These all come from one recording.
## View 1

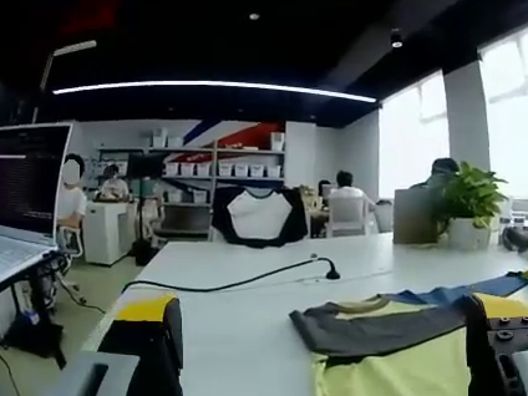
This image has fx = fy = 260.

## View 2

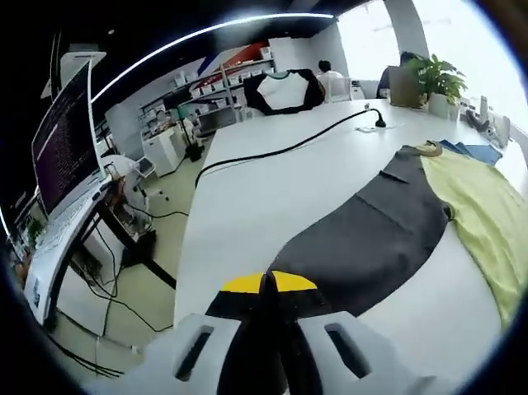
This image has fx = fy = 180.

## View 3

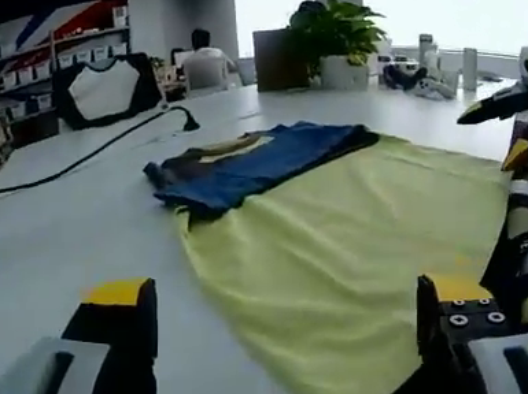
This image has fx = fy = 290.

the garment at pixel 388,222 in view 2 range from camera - 6 inches
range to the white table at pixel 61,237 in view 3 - 11 inches
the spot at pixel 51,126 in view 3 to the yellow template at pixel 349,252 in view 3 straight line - 204 inches
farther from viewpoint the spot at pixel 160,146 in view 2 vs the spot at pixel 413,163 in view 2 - The spot at pixel 160,146 in view 2
